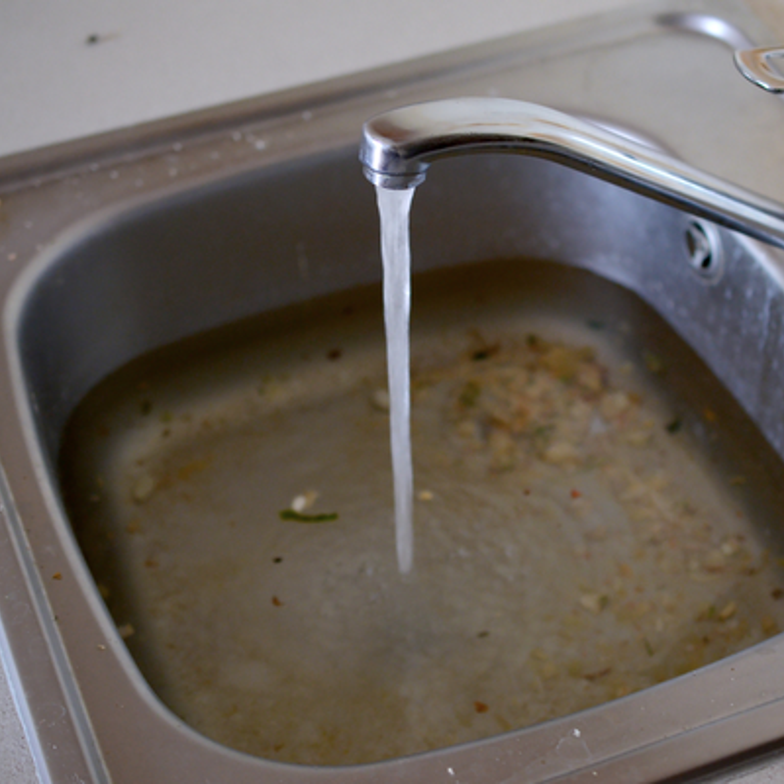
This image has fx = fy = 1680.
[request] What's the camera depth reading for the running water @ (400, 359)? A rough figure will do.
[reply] approximately 73 cm
